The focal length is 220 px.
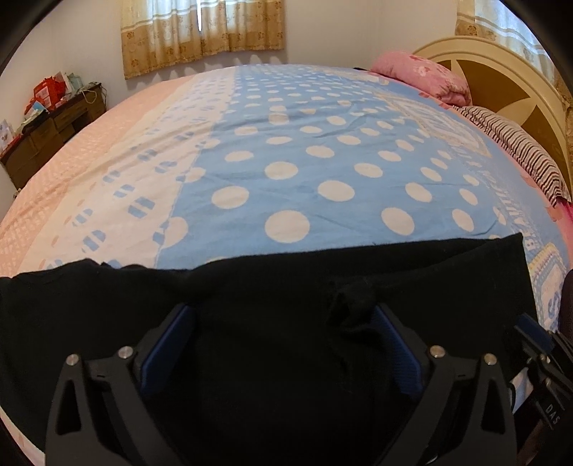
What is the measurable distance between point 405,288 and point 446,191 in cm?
16.9

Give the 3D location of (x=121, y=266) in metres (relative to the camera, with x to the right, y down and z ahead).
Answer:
(-0.119, 0.016, 0.134)

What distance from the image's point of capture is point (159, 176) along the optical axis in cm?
20.5

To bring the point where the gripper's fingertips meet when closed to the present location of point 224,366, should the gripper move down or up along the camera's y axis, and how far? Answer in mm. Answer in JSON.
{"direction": "down", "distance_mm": 22}

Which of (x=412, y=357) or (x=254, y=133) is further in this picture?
(x=254, y=133)

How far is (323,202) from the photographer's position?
17.4 cm

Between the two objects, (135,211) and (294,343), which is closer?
(294,343)

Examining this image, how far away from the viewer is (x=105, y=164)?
0.784ft

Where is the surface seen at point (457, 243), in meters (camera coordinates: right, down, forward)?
(0.135, -0.002, 0.127)

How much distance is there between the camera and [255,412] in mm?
76

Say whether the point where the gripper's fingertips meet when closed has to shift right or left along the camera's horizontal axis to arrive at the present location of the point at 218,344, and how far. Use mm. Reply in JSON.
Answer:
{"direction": "left", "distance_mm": 30}

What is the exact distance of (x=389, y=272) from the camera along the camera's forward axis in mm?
117

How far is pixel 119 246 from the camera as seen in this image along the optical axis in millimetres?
145

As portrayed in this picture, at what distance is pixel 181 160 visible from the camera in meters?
0.225

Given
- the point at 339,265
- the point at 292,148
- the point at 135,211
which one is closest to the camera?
the point at 339,265

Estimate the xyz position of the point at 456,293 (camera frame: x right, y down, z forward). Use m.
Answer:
(0.111, 0.030, 0.103)

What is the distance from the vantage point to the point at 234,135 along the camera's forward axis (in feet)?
0.849

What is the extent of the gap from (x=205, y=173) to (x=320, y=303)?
0.169 meters

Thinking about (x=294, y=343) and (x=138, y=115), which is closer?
(x=294, y=343)

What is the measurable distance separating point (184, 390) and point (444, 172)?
0.340 meters

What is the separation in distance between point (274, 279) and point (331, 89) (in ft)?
1.861

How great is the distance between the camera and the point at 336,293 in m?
0.104

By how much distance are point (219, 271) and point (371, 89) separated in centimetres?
73.1

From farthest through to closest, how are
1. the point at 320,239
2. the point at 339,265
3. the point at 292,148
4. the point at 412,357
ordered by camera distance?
the point at 292,148
the point at 320,239
the point at 339,265
the point at 412,357

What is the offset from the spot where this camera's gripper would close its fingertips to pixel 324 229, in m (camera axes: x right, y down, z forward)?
(0.033, -0.046, 0.025)

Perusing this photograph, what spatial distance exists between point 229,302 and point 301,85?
59.1cm

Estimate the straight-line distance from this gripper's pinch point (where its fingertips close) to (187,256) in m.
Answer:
0.069
